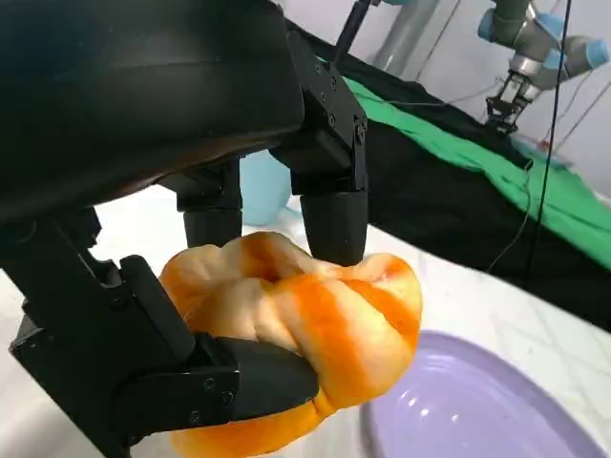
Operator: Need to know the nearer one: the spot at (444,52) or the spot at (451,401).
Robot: The spot at (451,401).
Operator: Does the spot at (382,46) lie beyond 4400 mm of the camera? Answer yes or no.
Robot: No
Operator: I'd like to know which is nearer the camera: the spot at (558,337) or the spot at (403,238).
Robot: The spot at (558,337) is nearer.
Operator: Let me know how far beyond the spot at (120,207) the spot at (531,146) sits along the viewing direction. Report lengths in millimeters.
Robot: The spot at (531,146) is 937 mm farther back.
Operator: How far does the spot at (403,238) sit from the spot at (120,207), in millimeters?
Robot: The distance is about 517 mm.
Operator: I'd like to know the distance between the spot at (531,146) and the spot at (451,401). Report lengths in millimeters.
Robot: Roughly 1250 mm.
